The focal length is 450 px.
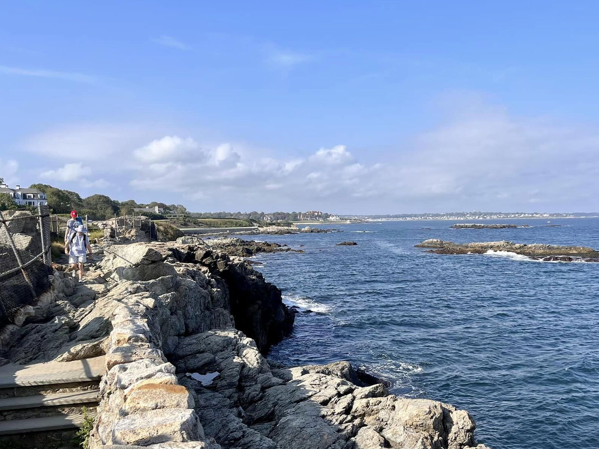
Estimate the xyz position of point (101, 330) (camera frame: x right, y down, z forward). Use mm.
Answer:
(-4797, 2585, 11281)

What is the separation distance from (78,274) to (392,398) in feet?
47.4

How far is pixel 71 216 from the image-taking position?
17.9 metres

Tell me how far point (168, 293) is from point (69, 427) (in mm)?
8102

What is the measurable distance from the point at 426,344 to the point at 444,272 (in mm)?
35757

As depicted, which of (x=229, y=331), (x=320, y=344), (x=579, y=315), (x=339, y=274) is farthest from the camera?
(x=339, y=274)

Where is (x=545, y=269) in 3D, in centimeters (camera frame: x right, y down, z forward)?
(3459, 640, 6120)

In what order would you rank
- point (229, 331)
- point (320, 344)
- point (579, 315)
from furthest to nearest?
point (579, 315) → point (320, 344) → point (229, 331)

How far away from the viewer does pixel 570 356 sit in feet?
80.8

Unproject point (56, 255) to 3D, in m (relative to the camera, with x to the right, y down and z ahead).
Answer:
(-16.54, 2.17, 32.05)

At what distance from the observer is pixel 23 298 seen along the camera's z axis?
43.6ft

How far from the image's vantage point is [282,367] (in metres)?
16.9

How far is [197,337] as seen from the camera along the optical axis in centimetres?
1480

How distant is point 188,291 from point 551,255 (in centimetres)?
7540

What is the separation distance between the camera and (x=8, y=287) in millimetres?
12744

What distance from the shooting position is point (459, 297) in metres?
42.4

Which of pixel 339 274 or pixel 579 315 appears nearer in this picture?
pixel 579 315

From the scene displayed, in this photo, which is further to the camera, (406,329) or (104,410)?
(406,329)

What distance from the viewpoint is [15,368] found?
961 centimetres

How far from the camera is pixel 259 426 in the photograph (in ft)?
34.9

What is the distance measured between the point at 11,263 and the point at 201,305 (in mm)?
7638

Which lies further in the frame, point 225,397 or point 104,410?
point 225,397

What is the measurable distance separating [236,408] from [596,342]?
26247 millimetres
